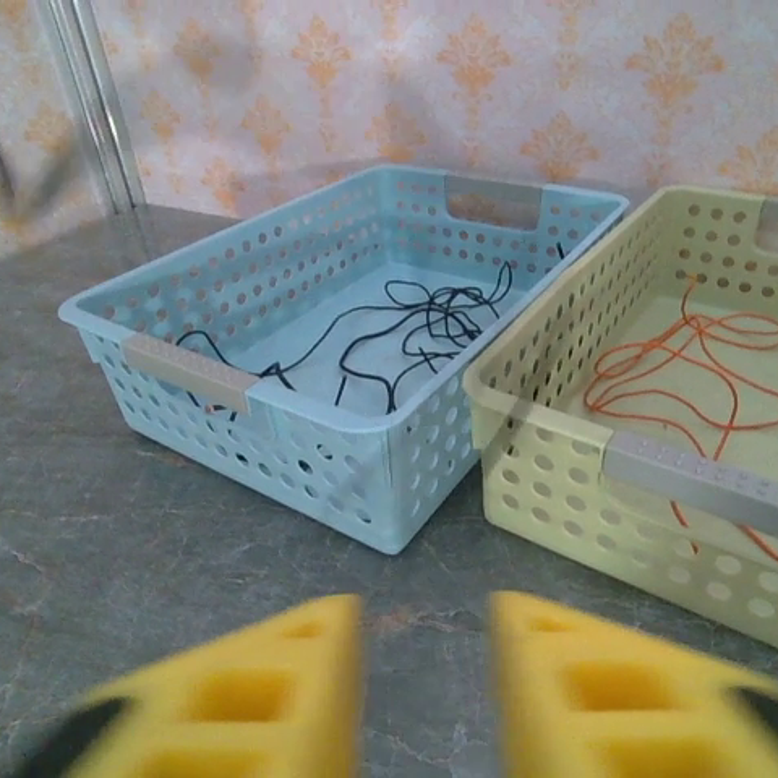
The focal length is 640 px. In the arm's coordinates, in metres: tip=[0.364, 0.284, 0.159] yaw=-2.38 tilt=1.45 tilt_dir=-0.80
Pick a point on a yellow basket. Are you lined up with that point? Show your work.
Yellow basket: pixel (584, 485)
Where the gripper would land if it went straight down: below the picture
Gap right in the picture ≈ 0.059 m
Gap up in the picture ≈ 0.125 m
Picture right, in the arm's axes = (cos(yaw), sin(yaw)) = (cos(-2.38), sin(-2.38)) = (-0.724, -0.690)
Picture up, in the arm's axes = (-sin(yaw), cos(yaw)) = (0.690, -0.724)
Move = gap right · picture right + gap up · picture up = 0.059 · (-0.724, -0.690) + 0.125 · (0.690, -0.724) = (0.044, -0.131) m
Target = tip + move = (0.364, 0.284) + (0.044, -0.131) = (0.408, 0.153) m
Distance to move = √(0.044² + (-0.131)²) = 0.138 m
Lined up (within 0.02 m)? 0.138 ≥ 0.02, so no
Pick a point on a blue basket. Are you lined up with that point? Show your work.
Blue basket: pixel (263, 284)
Where the gripper would land if it went straight down: below the picture
Gap right in the picture ≈ -0.113 m
Gap up in the picture ≈ 0.340 m
Picture right, in the arm's axes = (cos(yaw), sin(yaw)) = (cos(-2.38), sin(-2.38)) = (-0.724, -0.690)
Picture up, in the arm's axes = (-sin(yaw), cos(yaw)) = (0.690, -0.724)
Move = gap right · picture right + gap up · picture up = -0.113 · (-0.724, -0.690) + 0.340 · (0.690, -0.724) = (0.316, -0.168) m
Target = tip + move = (0.364, 0.284) + (0.316, -0.168) = (0.680, 0.116) m
Distance to move = √(0.316² + (-0.168)²) = 0.358 m
Lined up (within 0.02 m)? 0.358 ≥ 0.02, so no
